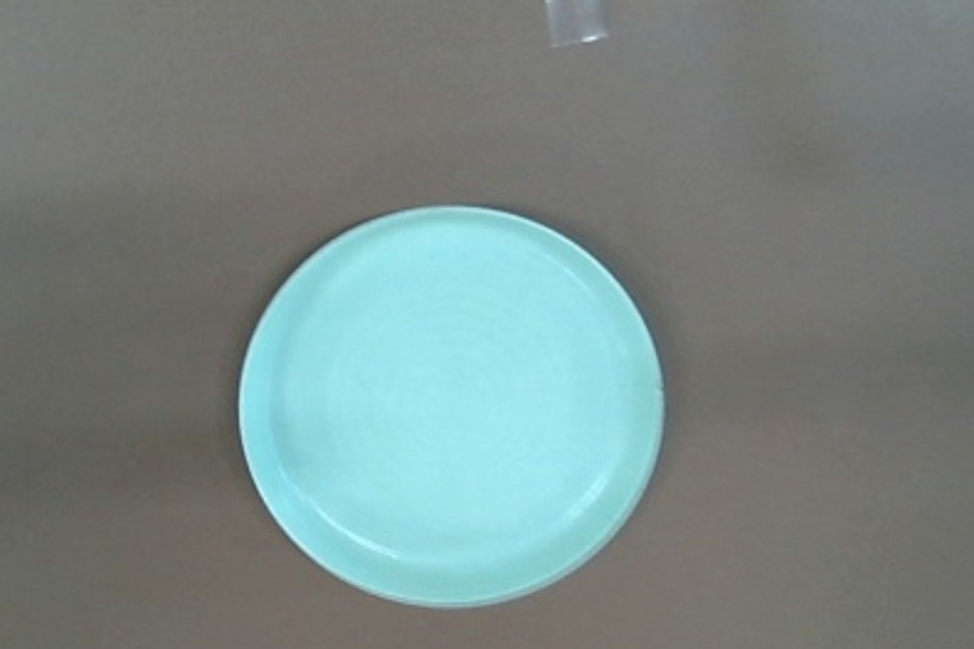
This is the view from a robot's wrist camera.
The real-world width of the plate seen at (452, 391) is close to 19 centimetres.
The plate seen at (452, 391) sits 43 centimetres from the camera.
